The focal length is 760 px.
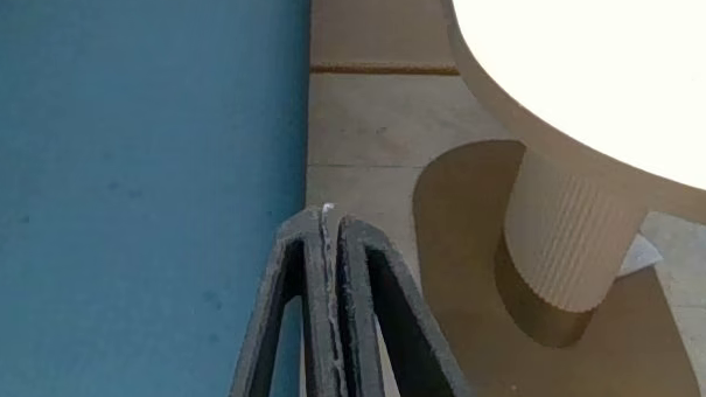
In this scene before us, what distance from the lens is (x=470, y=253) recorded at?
1.317 m

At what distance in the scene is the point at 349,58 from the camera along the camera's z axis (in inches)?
65.93

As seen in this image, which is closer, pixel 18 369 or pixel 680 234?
pixel 18 369

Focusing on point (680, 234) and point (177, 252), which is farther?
point (680, 234)

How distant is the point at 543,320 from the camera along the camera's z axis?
3.855ft

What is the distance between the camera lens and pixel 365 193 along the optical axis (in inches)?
55.50

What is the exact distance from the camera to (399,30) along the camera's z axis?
1632 mm

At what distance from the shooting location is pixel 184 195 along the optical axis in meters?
0.713

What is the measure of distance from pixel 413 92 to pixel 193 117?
0.891 meters

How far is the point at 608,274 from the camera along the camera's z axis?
1.097 meters

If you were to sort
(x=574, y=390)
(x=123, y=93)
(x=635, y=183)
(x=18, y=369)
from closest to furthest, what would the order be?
(x=635, y=183) → (x=18, y=369) → (x=123, y=93) → (x=574, y=390)

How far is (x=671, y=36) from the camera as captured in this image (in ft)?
1.488

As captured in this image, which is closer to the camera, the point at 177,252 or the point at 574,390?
the point at 177,252

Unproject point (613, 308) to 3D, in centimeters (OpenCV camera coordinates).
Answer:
(40.8, 17.9, 125.6)

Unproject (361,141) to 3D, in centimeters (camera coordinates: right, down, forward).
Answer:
(0.9, -10.8, 151.3)

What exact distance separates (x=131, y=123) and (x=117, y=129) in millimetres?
17

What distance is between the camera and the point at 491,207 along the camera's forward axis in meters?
1.404

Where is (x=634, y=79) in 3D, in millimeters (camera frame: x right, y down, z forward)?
(143, -60, 420)

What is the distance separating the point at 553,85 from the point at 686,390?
904 millimetres

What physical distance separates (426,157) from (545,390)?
0.526 meters

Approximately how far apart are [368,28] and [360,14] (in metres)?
0.039

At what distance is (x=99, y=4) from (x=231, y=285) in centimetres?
50.8

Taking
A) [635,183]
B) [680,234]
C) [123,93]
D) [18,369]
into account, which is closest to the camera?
[635,183]
